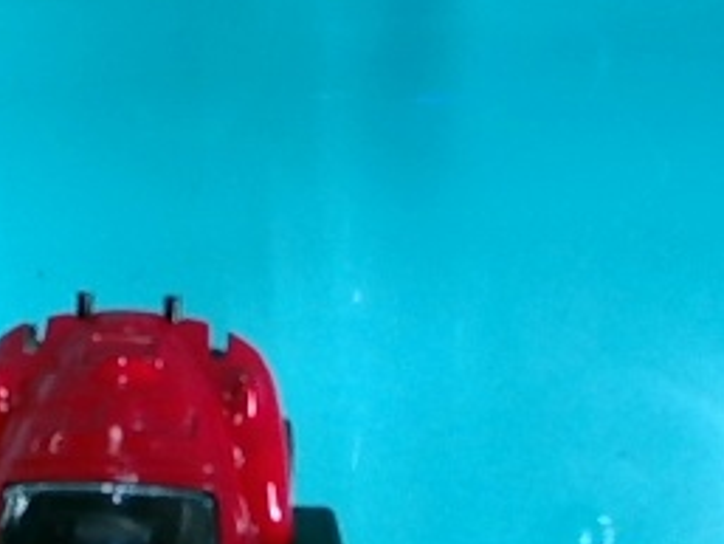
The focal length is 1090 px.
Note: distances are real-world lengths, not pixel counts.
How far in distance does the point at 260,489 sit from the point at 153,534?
0.020 m

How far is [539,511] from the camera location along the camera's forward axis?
0.209 metres

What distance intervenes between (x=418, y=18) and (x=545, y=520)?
9.4 centimetres

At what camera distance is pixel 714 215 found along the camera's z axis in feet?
0.639

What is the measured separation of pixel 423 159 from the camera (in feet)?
0.644

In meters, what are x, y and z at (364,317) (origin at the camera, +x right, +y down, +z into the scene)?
(0.000, 0.008, 0.203)

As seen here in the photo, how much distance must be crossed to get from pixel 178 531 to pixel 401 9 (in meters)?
0.102

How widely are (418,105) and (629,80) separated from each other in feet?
0.116

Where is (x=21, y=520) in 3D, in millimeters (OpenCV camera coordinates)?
(-41, 30, 129)

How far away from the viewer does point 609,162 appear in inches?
7.64

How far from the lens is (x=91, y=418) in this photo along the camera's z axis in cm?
13.6

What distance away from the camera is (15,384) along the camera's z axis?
0.470ft

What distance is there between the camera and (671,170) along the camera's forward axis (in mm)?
194

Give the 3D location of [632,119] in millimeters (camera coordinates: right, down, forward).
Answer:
(45, -26, 192)

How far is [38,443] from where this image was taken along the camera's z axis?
0.134 m

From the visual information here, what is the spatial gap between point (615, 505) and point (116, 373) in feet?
0.345

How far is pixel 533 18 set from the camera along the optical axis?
0.190 metres
